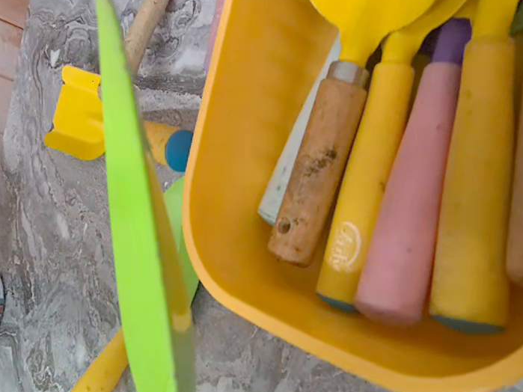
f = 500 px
In photo terms, if a rope tied to the yellow handle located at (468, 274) is pulled leftwards, does the yellow handle move toward the centre or away from the centre?
Options: toward the centre | away from the centre
toward the centre
To shove the yellow handle toward the middle of the image, which side of it do you press on, left or right?
Options: left | right
right
